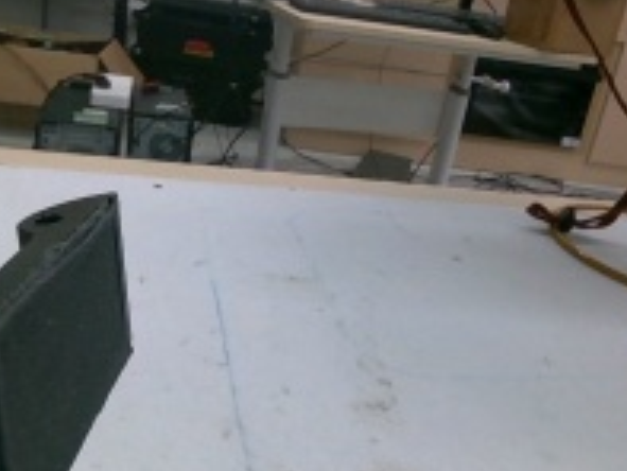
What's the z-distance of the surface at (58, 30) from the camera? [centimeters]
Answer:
305.3 cm.
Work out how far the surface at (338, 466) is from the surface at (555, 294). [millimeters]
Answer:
199 mm.
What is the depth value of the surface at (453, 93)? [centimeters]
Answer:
214.3 cm.
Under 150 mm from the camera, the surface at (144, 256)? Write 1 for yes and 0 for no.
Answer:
0
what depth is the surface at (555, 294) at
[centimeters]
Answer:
38.7 cm.
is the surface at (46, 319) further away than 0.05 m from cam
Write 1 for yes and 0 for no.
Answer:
1
